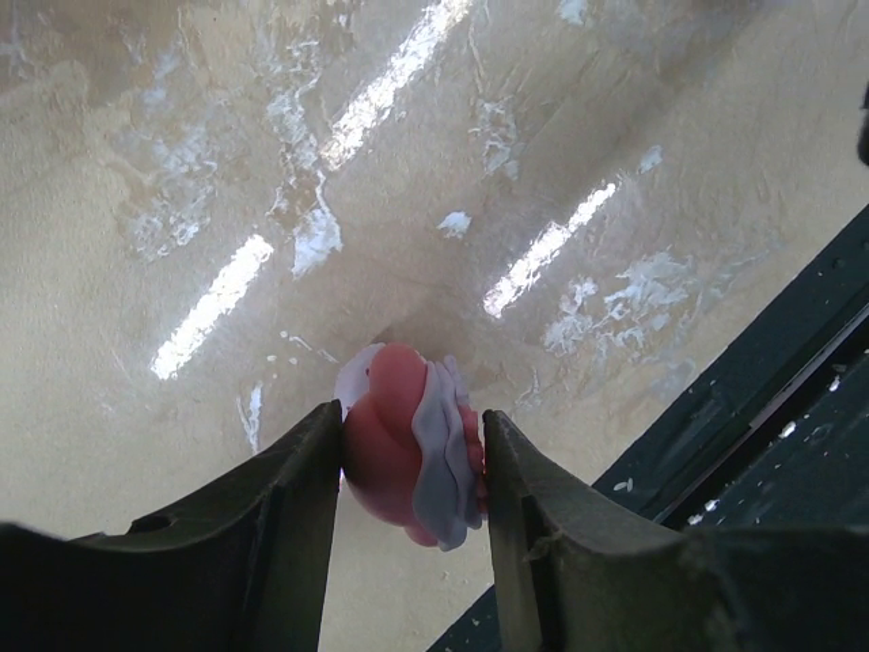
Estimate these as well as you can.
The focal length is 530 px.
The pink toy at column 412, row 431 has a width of 29 millimeters.
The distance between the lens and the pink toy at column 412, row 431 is 125 millimeters.
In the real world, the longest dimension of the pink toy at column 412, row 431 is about 52 millimeters.
